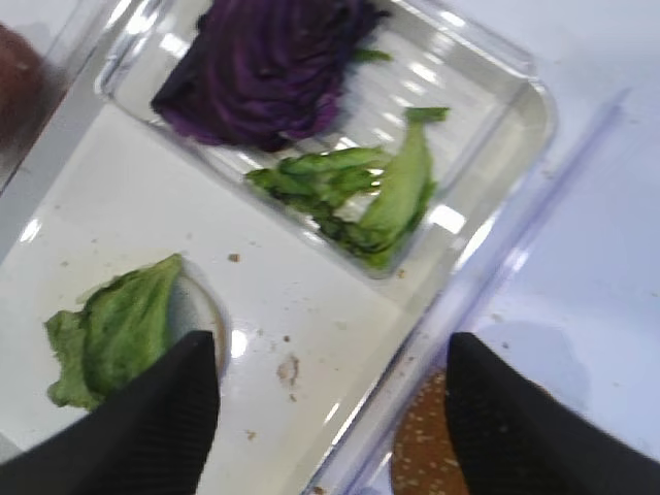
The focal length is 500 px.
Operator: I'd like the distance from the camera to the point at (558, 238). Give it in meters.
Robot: 0.297
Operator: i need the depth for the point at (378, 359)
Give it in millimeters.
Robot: 304
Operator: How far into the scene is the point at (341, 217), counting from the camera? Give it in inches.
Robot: 11.4
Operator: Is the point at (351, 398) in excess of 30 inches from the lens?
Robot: No
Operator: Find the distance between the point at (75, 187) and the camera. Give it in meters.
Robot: 0.329
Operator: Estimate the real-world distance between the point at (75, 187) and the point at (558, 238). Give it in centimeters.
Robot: 30.2
